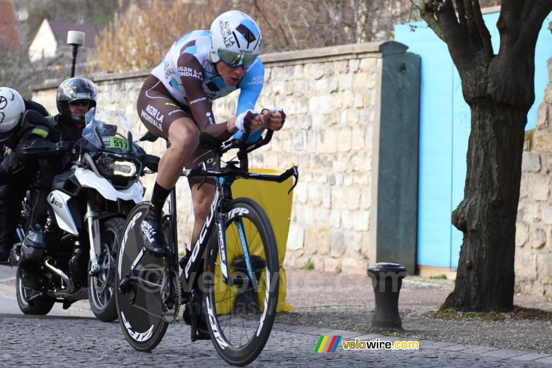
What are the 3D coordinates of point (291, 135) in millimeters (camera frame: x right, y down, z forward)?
(206, -649, 24750)

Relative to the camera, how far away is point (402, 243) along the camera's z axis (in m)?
22.6

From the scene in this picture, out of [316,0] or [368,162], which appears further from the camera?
[316,0]

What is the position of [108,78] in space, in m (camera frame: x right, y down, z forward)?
(-2.88, -1.82, 31.78)

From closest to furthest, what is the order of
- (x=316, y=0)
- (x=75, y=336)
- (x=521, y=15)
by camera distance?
(x=75, y=336)
(x=521, y=15)
(x=316, y=0)

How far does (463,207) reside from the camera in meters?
15.6

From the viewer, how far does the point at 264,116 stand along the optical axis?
903cm

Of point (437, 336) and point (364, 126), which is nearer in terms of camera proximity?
point (437, 336)

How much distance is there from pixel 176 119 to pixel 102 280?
3389 millimetres

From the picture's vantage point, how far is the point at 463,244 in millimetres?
15742

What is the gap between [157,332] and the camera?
10.7 m

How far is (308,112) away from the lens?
24312mm

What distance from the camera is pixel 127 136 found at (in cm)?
1463

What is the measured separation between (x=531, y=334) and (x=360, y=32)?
2808cm

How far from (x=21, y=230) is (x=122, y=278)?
4.36 metres

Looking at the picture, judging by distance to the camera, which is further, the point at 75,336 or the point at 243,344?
the point at 75,336

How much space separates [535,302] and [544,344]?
19.2 ft

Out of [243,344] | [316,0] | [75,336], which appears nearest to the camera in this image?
[243,344]

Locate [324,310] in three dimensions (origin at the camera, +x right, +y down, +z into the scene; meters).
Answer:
(0.44, 1.13, 16.52)

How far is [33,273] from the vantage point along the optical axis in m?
14.9

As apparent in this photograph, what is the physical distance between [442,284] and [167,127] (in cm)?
1058

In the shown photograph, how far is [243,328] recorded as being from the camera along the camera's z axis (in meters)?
9.39

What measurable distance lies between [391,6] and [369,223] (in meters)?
17.6
